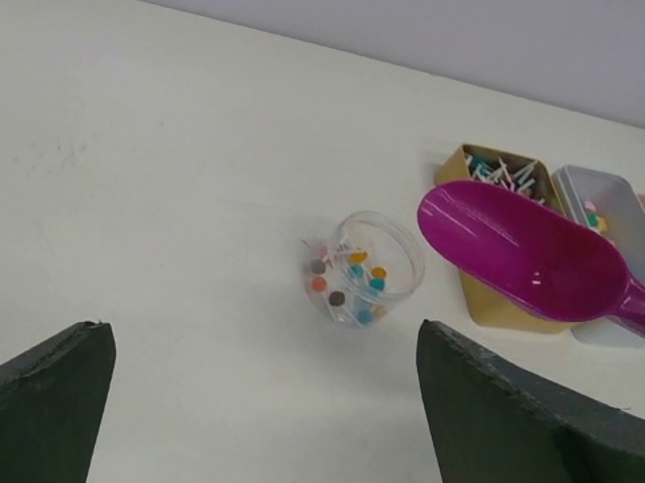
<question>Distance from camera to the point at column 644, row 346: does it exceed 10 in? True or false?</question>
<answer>true</answer>
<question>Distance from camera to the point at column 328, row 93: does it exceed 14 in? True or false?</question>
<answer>true</answer>
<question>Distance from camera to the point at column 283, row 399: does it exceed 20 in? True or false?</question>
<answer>false</answer>
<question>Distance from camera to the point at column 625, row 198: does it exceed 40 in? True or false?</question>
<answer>false</answer>
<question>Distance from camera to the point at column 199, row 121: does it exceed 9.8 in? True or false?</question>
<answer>true</answer>
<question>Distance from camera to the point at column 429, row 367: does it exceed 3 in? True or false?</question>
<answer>true</answer>
